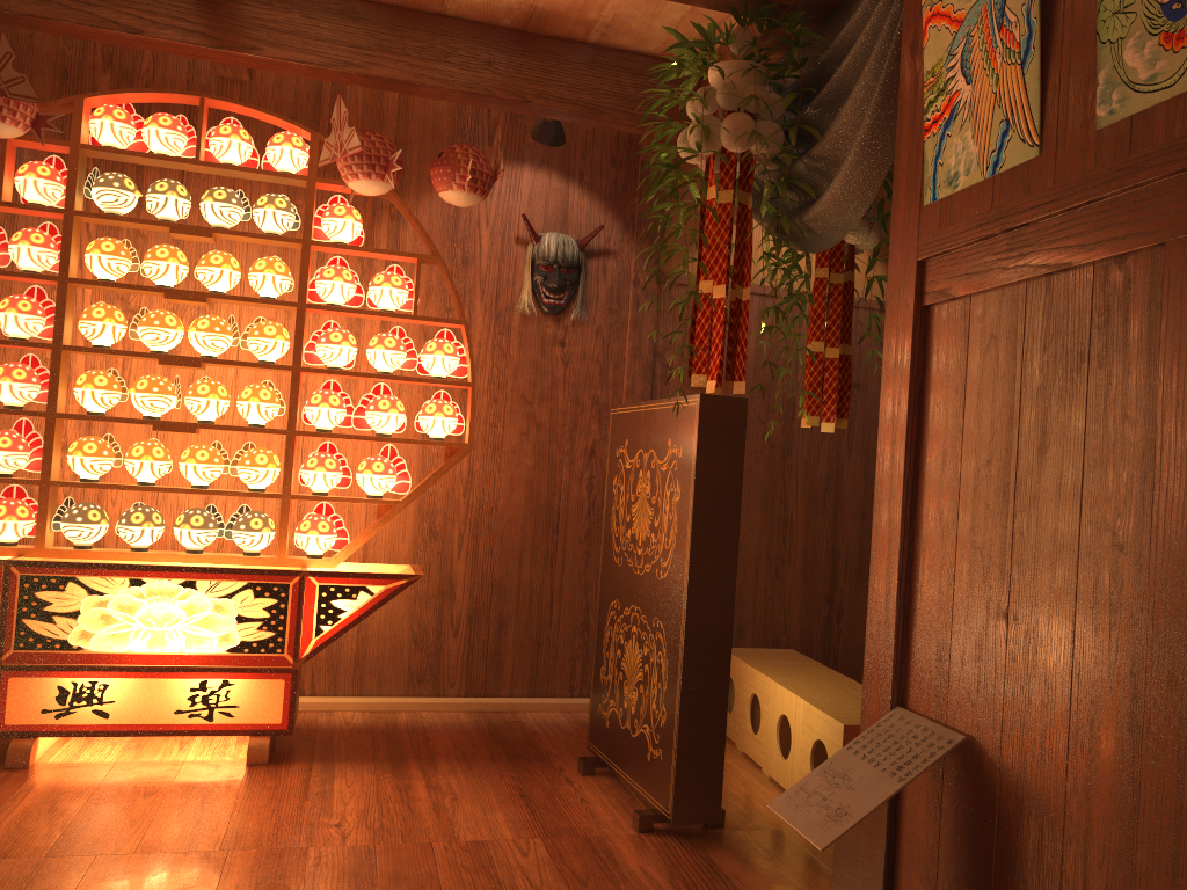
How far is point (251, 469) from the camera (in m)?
3.458
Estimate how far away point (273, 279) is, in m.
3.474
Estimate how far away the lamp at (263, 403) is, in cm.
352.9
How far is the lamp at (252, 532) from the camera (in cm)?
352.5
